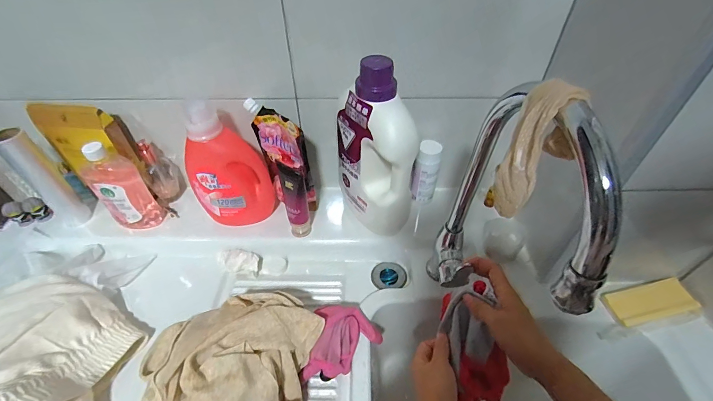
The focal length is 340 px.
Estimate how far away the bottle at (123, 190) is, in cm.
61.5
